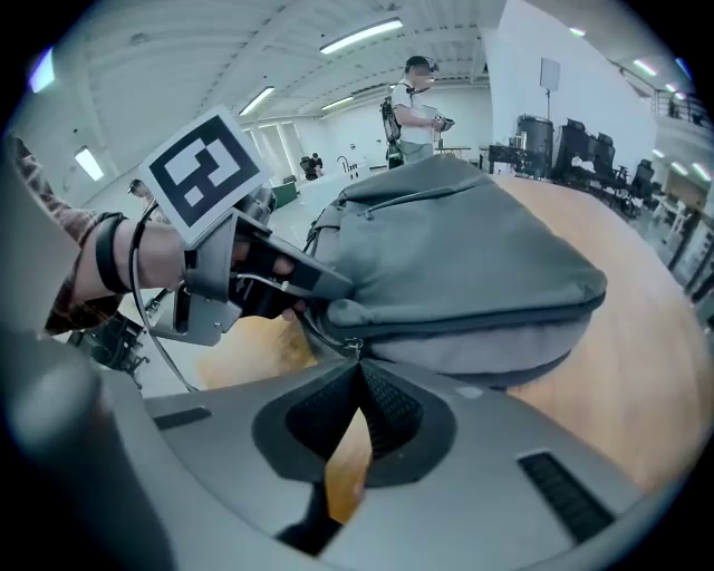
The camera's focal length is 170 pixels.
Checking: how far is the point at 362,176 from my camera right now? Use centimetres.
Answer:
327.0 cm, roughly.
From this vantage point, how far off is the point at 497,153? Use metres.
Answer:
It's about 1.023 m away.
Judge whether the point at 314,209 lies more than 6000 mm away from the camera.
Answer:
No
